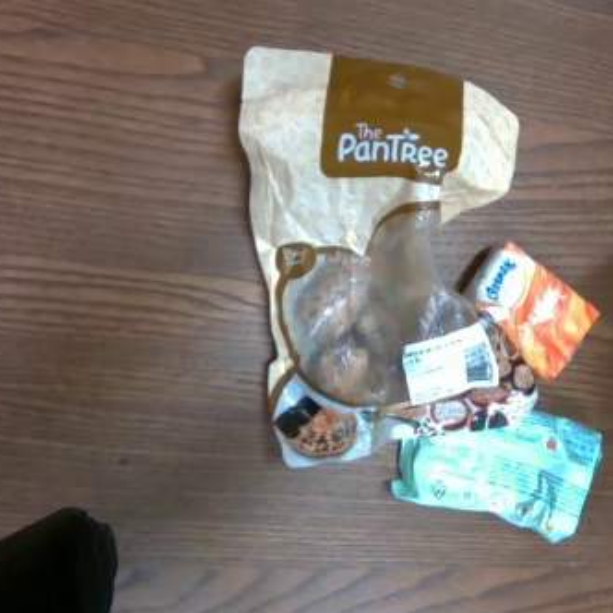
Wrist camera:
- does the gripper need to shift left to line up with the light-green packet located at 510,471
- no
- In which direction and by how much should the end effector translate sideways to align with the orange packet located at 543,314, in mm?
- Roughly 91 mm right.
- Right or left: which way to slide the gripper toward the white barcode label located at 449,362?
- Right.
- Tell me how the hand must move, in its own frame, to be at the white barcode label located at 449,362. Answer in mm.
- Move 32 mm right, 77 mm down and 200 mm forward.
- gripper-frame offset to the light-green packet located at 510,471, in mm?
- In the end effector's own frame, reaching the light-green packet located at 510,471 takes a move of 71 mm right, 151 mm down and 205 mm forward.
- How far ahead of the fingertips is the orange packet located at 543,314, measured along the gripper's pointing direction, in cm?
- It's 24.9 cm.
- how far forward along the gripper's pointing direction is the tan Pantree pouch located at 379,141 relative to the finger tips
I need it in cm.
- 22.7 cm in the pointing direction.
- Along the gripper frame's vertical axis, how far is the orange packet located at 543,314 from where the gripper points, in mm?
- In gripper coordinates, the vertical correction needed to align with the orange packet located at 543,314 is 72 mm down.
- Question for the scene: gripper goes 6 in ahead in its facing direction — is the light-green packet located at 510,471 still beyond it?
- yes
